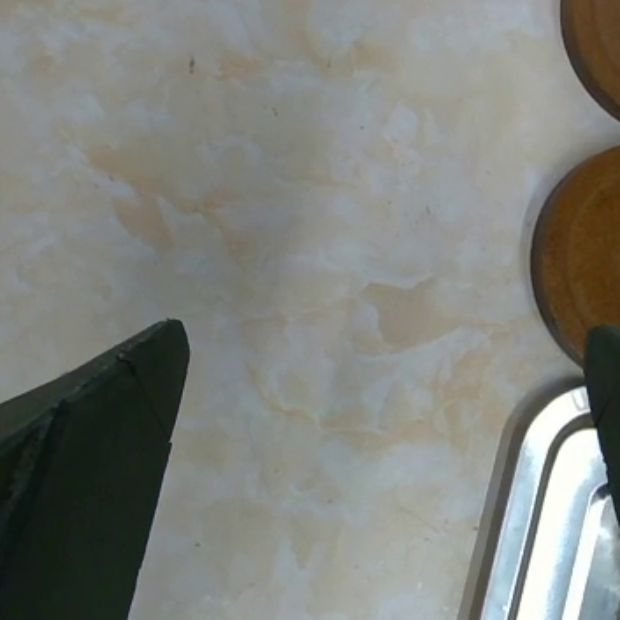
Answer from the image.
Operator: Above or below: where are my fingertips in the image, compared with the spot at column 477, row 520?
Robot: above
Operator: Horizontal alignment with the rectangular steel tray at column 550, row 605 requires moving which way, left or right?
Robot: right
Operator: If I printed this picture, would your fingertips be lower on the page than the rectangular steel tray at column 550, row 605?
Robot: no
